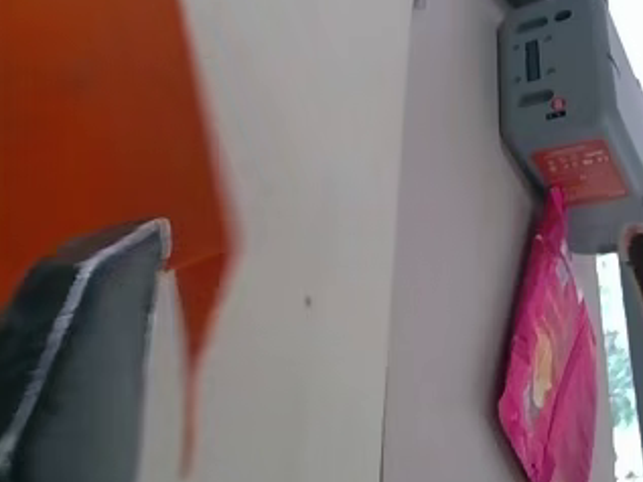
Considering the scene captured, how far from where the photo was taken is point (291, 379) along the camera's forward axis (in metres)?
0.254

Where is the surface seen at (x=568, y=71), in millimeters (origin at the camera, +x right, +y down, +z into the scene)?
(167, -114, 522)

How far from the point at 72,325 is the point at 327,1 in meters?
0.278

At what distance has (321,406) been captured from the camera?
0.269 meters

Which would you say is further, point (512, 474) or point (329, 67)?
point (512, 474)

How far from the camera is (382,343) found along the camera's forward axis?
12.51 inches

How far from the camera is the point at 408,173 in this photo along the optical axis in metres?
0.373

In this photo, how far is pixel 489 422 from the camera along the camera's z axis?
1.350ft

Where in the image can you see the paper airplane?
(67, 96)

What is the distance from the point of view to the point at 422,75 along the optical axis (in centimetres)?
41.4

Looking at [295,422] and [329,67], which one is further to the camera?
[329,67]

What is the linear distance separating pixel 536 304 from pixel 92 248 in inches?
16.35

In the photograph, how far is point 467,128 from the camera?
0.468 meters

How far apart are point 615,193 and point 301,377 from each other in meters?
0.388

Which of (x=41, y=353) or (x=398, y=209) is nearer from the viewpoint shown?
(x=41, y=353)

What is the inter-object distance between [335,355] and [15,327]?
0.710ft

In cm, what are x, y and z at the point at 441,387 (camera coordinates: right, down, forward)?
(5.4, 6.5, 36.3)

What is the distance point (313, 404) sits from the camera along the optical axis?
0.265 metres
